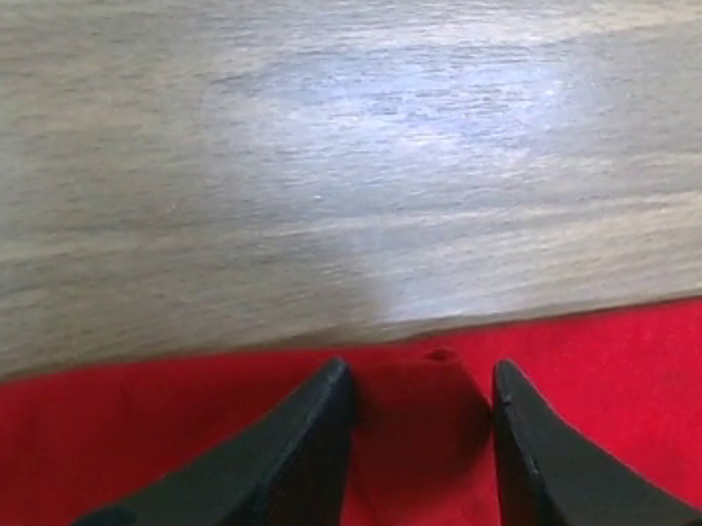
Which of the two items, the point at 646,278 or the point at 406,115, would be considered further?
the point at 646,278

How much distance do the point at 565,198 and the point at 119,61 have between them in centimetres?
10.4

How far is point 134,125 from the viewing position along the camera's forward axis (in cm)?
14.5

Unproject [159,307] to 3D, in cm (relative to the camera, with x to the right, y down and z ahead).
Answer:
(-3.6, 0.9, 15.2)

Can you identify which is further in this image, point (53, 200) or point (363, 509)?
point (363, 509)

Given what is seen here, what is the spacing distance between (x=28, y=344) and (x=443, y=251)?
86mm

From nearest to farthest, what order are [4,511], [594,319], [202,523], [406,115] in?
[202,523]
[4,511]
[406,115]
[594,319]

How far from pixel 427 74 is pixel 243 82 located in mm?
40

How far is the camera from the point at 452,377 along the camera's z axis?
0.502ft

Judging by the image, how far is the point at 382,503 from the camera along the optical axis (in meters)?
0.166

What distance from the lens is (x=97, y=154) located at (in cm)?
14.4

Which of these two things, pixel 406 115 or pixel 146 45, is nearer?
pixel 146 45

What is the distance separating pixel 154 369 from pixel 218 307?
17mm

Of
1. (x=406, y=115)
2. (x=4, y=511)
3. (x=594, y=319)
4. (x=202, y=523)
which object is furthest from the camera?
(x=594, y=319)

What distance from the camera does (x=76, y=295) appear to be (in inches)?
5.77

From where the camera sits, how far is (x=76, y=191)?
0.470ft

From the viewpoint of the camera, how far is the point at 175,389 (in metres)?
0.149

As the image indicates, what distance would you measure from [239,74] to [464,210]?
2.26 inches

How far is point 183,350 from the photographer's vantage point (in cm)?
15.5

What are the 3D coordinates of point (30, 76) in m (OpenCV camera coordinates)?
(-0.054, -0.032, 0.138)

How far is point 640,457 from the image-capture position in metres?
0.199

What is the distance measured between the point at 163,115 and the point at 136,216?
1.9 cm

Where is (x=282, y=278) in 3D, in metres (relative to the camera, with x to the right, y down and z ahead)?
(-0.014, 0.003, 0.160)
